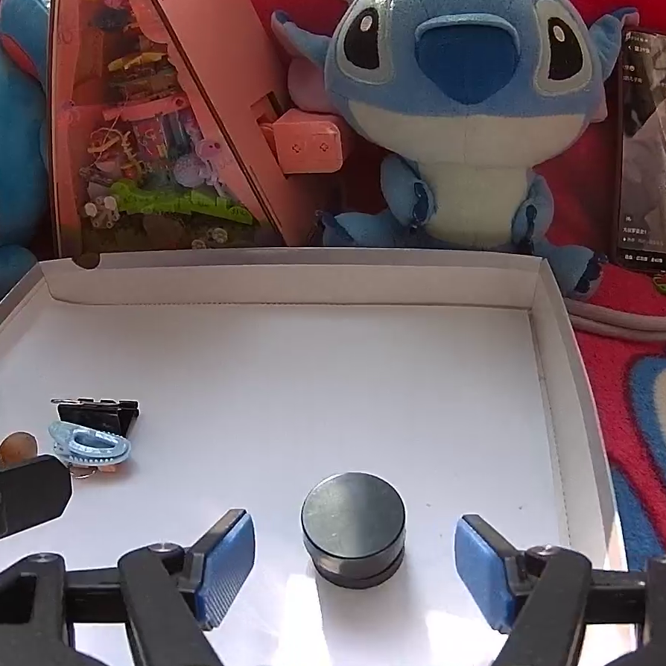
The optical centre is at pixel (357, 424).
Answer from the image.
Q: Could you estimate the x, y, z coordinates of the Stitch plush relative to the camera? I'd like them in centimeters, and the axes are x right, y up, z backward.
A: (4.9, 13.3, -23.0)
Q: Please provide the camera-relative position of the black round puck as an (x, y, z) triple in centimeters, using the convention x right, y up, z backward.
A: (-0.2, -4.4, -16.9)
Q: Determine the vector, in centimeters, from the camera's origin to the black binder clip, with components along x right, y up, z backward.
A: (-11.3, -1.0, -22.5)
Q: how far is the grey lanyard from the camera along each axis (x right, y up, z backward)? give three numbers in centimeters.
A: (14.8, 3.5, -26.1)
